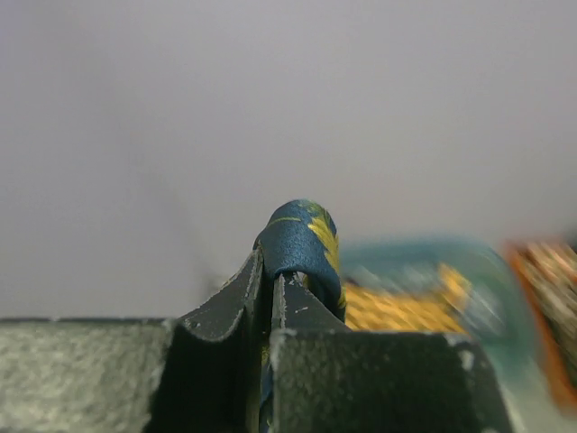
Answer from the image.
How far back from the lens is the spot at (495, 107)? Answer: 43.7 cm.
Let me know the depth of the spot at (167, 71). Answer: 44.9 cm.
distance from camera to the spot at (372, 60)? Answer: 41.3 cm.
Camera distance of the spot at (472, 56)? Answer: 39.7 cm.
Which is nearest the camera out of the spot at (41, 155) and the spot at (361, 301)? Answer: The spot at (41, 155).
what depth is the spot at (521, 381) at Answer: 52.8 cm.
